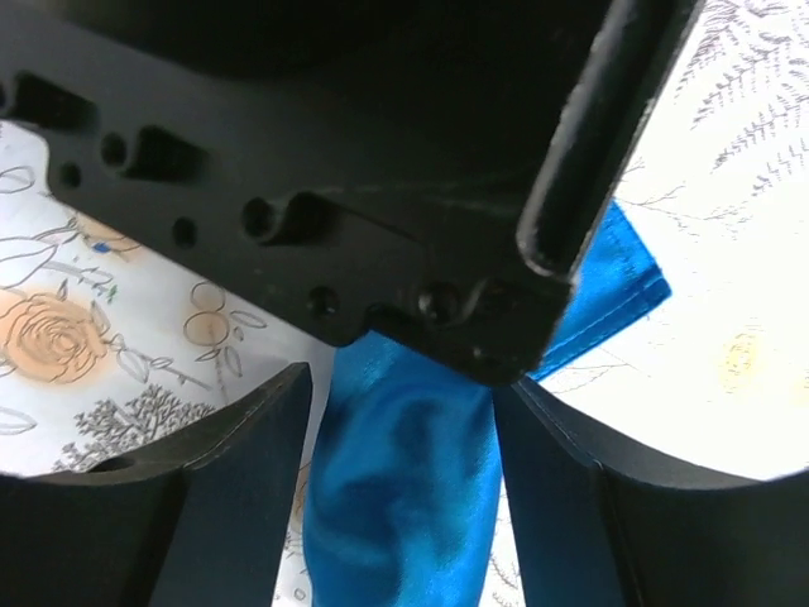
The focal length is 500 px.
From the fingertips, the distance to the blue cloth at pixel <402, 496> comes to 3.6 cm.
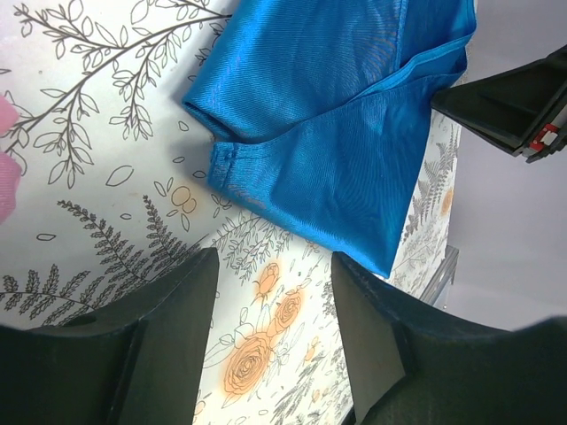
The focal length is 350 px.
From the fingertips, the distance to the blue cloth at pixel <314, 90> comes to 8.5 cm.
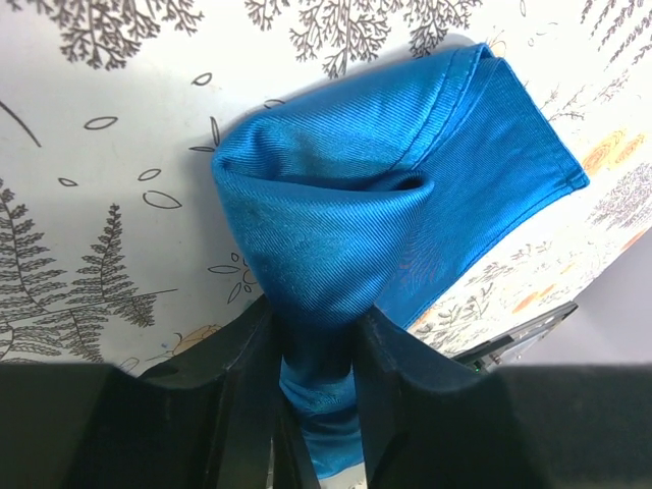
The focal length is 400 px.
From the fingertips, the distance to the blue cloth at pixel <377, 209> comes to 5.8 cm.
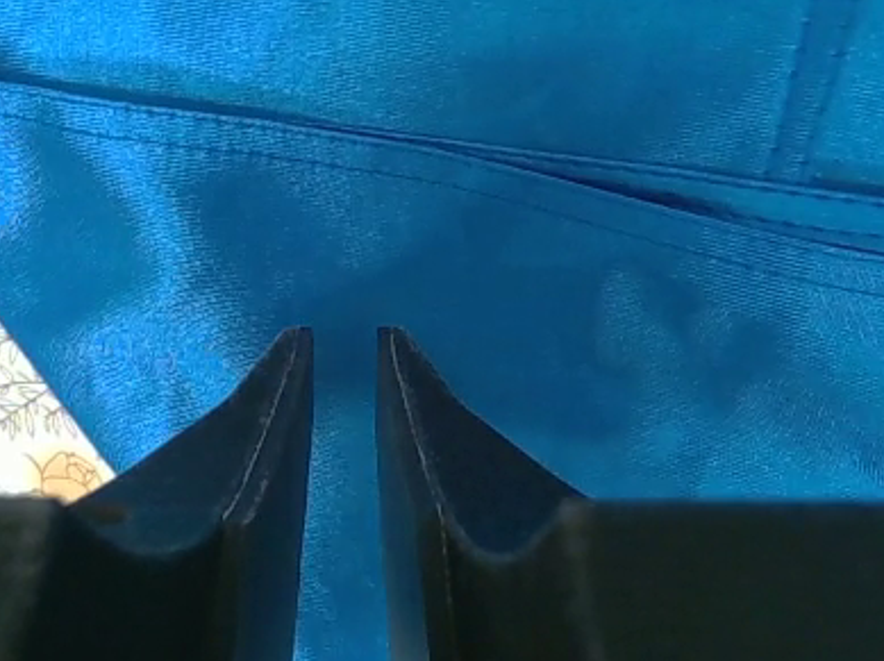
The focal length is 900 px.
From the fingertips, the distance to the blue cloth at pixel <605, 32> comes to 6.5 cm.
